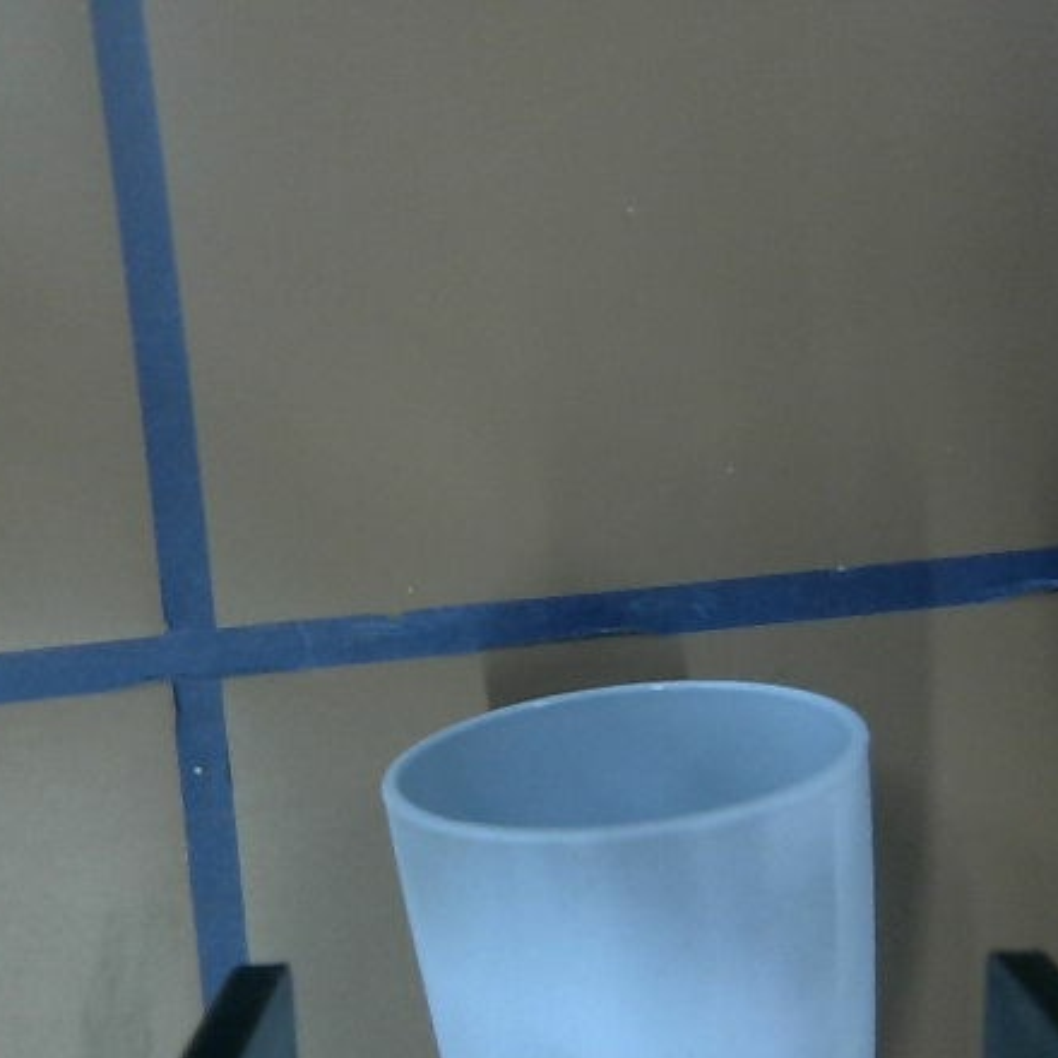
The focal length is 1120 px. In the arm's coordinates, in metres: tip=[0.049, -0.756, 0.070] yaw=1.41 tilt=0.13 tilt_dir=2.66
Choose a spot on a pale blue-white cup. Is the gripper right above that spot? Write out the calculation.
Pale blue-white cup: at (636, 876)
Spot straight below the gripper: (631, 982)
Offset right in the image ≈ -0.001 m
Offset up in the image ≈ 0.018 m
Image right, in the arm's axes = (cos(yaw), sin(yaw)) = (cos(1.41), sin(1.41)) = (0.160, 0.987)
Image up, in the arm's axes = (-sin(yaw), cos(yaw)) = (-0.987, 0.160)
Move = offset right × image right + offset up × image up = -0.001 × (0.160, 0.987) + 0.018 × (-0.987, 0.160) = (-0.018, 0.002) m
Goal = tip + move = (0.049, -0.756) + (-0.018, 0.002) = (0.031, -0.754) m
Length of the move = √((-0.018)² + 0.002²) = 0.018 m
Lined up (within 0.02 m)? 0.018 < 0.02, so yes
